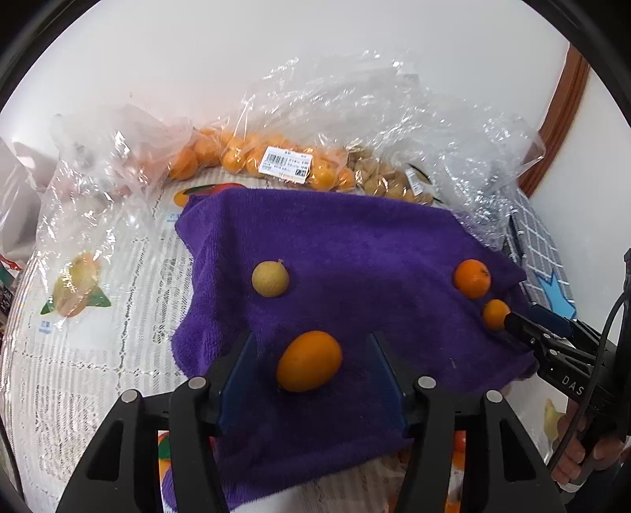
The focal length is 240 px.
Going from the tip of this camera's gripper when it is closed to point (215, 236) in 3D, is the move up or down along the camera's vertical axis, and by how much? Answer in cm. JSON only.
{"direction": "up", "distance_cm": 6.0}

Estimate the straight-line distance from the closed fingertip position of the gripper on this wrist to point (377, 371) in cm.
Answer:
4.8

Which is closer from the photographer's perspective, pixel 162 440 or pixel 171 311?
pixel 162 440

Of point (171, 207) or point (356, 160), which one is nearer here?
point (171, 207)

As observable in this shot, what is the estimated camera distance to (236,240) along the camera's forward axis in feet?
0.60

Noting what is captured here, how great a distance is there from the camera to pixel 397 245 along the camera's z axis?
248 mm

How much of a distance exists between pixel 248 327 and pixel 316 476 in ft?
0.34

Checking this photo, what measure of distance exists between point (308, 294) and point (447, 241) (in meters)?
0.20

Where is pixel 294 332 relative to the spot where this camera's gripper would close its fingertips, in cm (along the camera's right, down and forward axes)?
(-1.2, 0.6, 3.3)

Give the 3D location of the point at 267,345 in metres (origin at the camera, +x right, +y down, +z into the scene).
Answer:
(-0.029, 0.047, 0.153)

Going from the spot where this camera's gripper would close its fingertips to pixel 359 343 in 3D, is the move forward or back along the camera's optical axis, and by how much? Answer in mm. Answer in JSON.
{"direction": "forward", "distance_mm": 39}

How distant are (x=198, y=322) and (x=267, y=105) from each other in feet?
0.89

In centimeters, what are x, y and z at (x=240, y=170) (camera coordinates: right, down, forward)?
(-8.7, -12.5, 26.7)

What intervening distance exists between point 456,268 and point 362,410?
0.18 meters

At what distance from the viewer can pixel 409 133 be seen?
0.27 m

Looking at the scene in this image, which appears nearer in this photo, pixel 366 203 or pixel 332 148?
pixel 366 203

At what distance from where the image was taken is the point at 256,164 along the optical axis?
26.1 cm

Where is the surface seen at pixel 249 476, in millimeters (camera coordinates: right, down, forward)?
(-28, 90, 78)

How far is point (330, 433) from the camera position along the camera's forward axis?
0.12m

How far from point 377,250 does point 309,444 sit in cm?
18.3

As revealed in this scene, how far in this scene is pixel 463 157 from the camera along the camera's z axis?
0.843 feet

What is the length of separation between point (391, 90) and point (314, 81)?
0.11m

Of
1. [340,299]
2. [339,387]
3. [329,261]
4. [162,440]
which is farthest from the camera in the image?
[329,261]

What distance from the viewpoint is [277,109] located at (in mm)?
254

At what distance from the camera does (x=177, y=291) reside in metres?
0.17

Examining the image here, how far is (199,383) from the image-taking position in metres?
0.07

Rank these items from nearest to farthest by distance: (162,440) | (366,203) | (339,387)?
(162,440) → (339,387) → (366,203)
